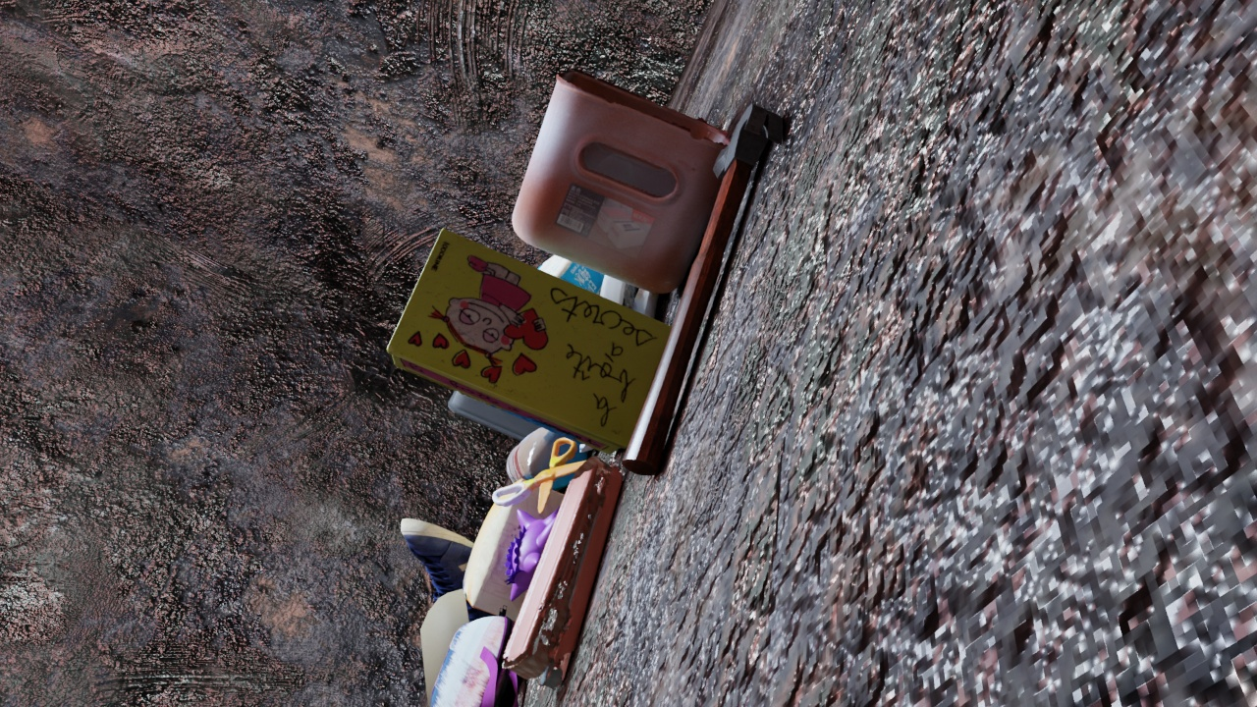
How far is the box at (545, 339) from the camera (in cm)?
79.7
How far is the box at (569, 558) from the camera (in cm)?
68.0
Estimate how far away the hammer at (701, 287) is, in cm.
65.2
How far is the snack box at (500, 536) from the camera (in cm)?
103.8
